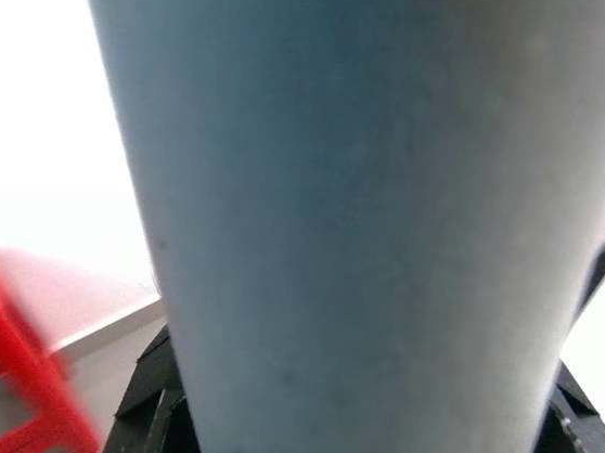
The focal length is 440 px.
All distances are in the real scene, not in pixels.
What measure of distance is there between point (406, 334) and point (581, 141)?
0.030 meters

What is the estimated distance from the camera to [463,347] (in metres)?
0.056

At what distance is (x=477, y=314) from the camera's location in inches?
2.09

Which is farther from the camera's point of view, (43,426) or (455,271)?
(43,426)

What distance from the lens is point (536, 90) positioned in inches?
1.91

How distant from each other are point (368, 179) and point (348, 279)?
0.011m

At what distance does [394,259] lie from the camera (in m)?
0.048

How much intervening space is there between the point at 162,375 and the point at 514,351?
5.4 centimetres

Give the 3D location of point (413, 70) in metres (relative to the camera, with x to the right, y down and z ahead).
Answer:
(0.011, -0.016, 0.045)

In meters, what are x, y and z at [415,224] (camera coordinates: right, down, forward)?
(0.012, 0.000, 0.047)

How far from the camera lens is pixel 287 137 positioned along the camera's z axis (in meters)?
0.046

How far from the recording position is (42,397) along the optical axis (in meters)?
0.847

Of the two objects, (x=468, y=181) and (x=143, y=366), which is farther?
(x=143, y=366)

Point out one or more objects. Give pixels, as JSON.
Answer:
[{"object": "red plastic stool", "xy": [0, 359]}]

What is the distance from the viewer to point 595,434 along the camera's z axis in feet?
0.229

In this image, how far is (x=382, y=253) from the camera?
48 millimetres

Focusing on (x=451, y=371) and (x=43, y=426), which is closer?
(x=451, y=371)
